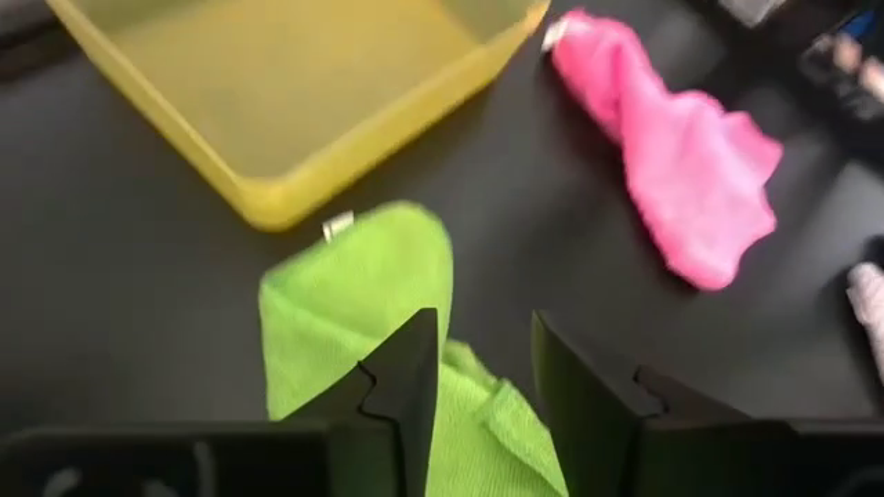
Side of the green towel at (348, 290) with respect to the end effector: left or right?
To reach the green towel at (348, 290), the hand has to go left.

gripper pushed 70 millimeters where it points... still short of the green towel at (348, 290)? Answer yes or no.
Yes

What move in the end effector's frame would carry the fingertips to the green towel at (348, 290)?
The TCP reaches the green towel at (348, 290) after a tool-frame translation of 66 millimeters to the left, 53 millimeters down and 138 millimeters forward.

